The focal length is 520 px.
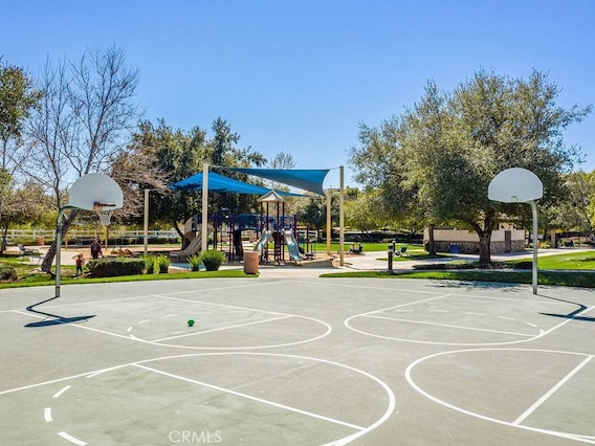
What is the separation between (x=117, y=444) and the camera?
181 inches

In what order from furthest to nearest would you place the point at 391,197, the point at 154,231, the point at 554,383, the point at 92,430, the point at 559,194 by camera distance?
the point at 154,231 → the point at 391,197 → the point at 559,194 → the point at 554,383 → the point at 92,430

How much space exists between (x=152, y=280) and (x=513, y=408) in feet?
54.5

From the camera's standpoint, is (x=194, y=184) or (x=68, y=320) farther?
(x=194, y=184)

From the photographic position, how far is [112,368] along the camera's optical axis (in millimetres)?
7277

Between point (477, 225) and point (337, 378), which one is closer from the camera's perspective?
point (337, 378)

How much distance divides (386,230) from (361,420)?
67837 mm

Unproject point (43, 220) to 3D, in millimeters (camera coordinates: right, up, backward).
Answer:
(-25214, 258, -51854)

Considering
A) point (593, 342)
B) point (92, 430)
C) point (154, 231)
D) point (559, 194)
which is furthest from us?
point (154, 231)

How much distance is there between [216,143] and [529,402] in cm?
3749

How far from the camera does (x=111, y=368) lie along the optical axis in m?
7.28

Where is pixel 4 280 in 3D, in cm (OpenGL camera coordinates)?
(-1160, -226, -2071)

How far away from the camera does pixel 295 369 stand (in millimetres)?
7211

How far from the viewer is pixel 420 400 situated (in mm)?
5912

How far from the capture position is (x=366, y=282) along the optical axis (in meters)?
19.7

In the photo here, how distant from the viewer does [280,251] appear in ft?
102

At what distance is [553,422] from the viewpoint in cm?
522

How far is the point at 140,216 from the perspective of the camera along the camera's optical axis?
38056 millimetres

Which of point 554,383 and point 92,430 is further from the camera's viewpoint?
point 554,383

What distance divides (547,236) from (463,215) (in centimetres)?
4421

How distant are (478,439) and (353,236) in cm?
6378

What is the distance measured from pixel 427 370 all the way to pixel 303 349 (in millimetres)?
2121

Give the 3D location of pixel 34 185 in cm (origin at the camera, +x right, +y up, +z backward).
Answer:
(-1333, 188, -2643)
